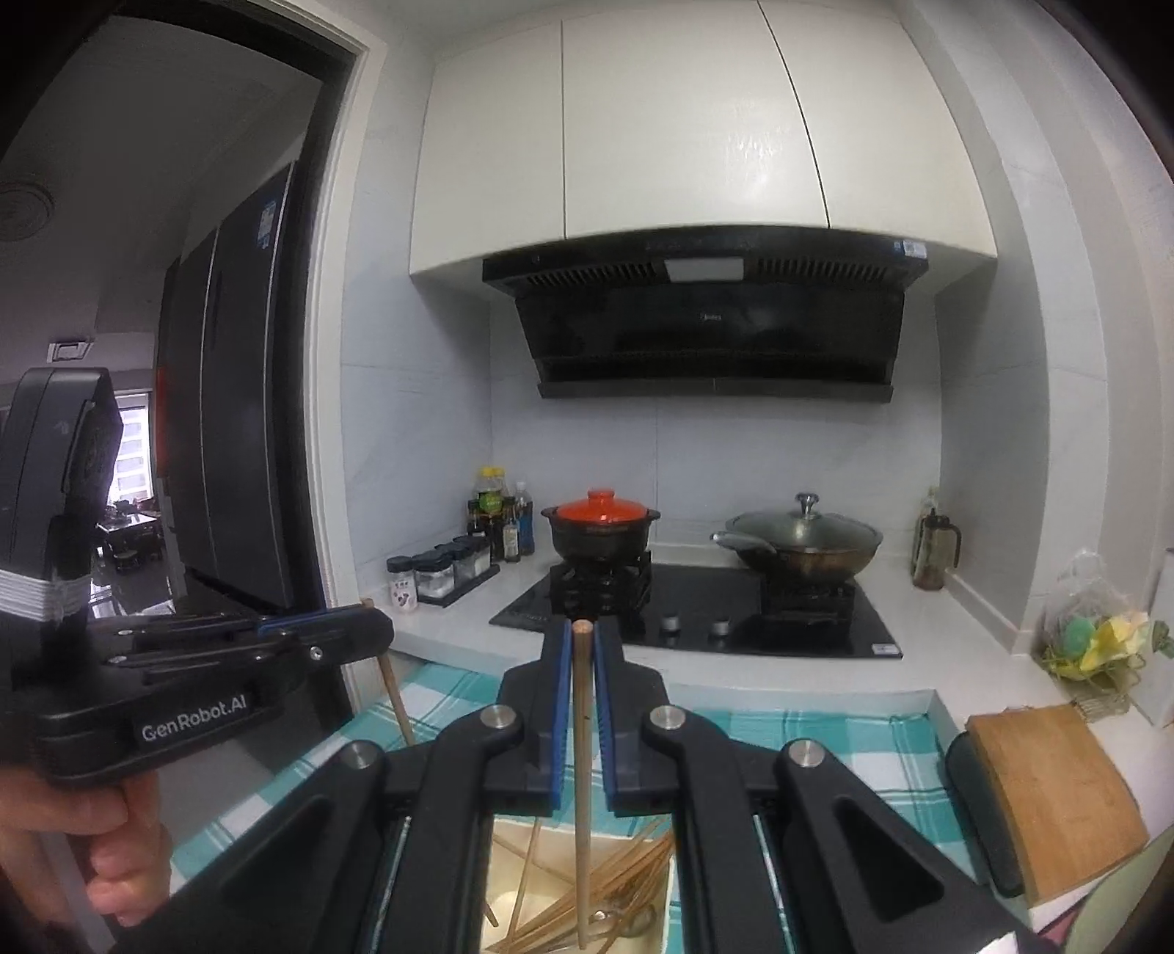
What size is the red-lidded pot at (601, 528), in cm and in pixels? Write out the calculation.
Physical span ≈ 19.6 cm
Opposite edges: (551, 525), (649, 525)
Span in pixels = 649 - 551 = 98 px
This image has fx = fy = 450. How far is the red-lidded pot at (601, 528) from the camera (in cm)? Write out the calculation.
Distance from the camera = focal length · physical span / span in pixels = 450 · 19.6 / 98 = 90.0 cm
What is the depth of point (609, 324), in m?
0.935
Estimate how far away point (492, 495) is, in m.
1.147
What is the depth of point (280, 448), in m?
0.712
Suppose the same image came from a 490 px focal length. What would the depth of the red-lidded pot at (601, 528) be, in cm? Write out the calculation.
Distance from the camera = focal length · physical span / span in pixels = 490 · 19.6 / 98 = 98.0 cm
